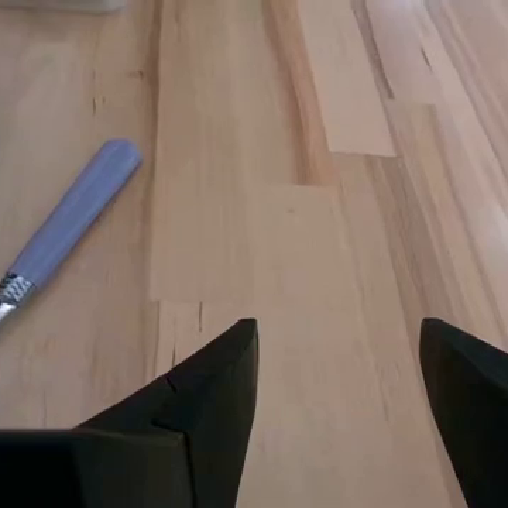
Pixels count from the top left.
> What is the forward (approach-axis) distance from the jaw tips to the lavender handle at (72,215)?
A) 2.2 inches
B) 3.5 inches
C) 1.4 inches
B)
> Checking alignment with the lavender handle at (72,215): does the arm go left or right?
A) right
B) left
B)
